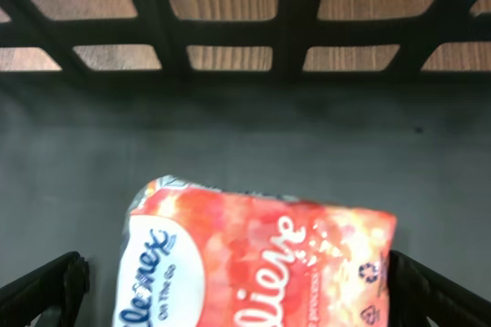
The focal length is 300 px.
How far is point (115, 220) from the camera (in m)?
0.11
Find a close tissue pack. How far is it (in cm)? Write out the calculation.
Pixel: (252, 264)
Endpoints: (124, 250), (386, 267)
Apparent span = √((386 - 124)² + (267 - 250)²) = 263 px
True span ≈ 6.9 cm
Depth = focal length · true span / apparent span = 300 · 6.9 / 263 = 7.9 cm
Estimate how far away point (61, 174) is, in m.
0.12
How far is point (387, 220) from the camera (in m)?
0.08
